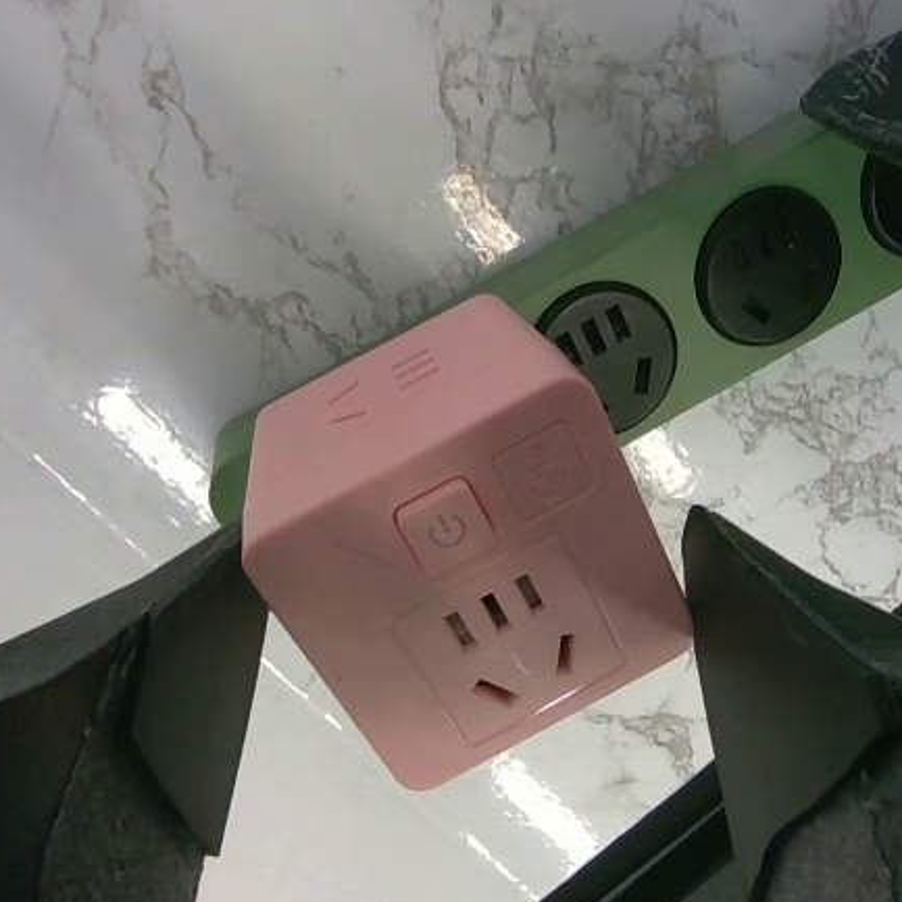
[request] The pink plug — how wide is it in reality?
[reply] 5.9 centimeters
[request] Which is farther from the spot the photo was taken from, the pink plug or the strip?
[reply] the strip
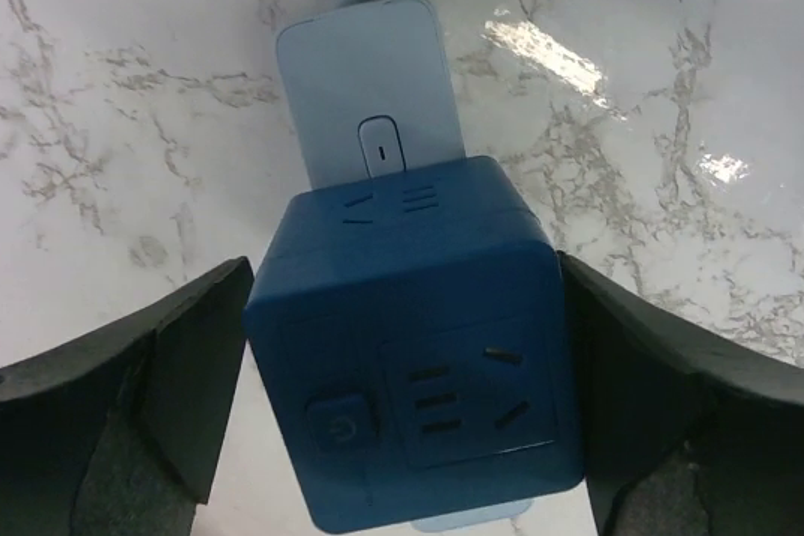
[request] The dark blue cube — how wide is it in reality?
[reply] 5.6 centimeters
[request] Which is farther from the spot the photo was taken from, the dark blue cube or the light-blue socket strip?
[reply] the light-blue socket strip
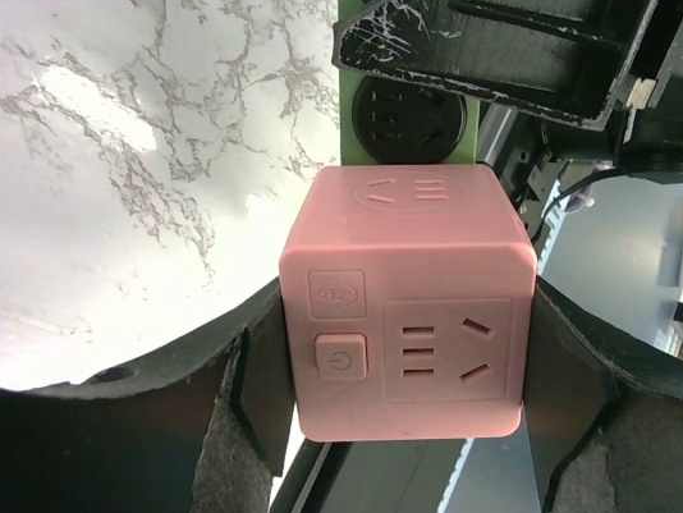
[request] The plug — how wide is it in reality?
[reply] 5.7 centimeters
